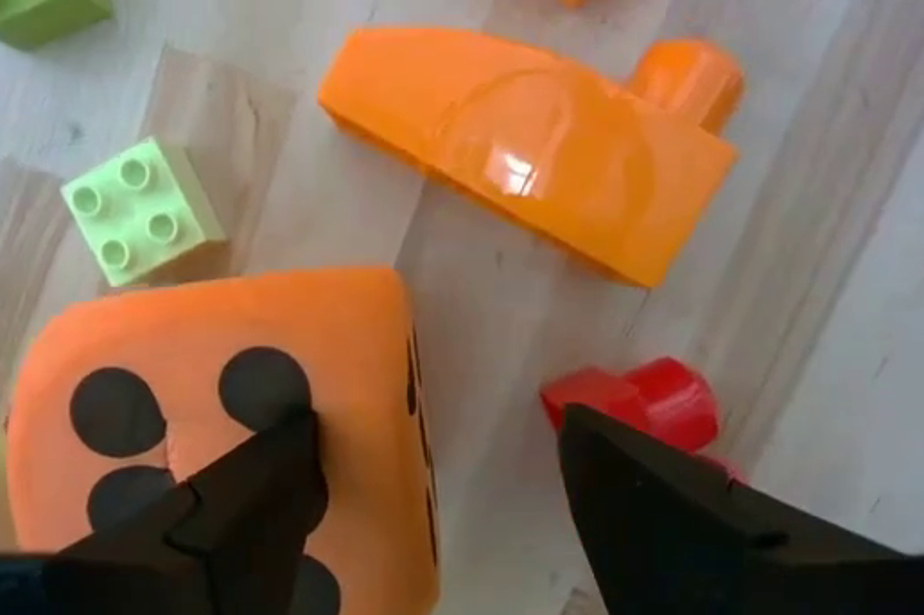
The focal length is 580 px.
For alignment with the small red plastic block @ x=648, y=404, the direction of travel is right.
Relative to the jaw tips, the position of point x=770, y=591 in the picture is lower.
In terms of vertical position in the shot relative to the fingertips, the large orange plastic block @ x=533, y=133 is further up.
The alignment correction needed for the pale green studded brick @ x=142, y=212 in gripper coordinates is 7.5 cm left and 3.2 cm up.
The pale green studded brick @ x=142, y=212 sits 10.2 cm from the gripper's fingertips.
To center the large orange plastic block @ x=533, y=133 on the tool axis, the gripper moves 2.4 cm right and 5.2 cm up.
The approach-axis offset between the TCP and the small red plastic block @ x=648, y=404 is 3.5 cm.
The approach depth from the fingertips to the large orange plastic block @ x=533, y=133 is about 4.3 cm.
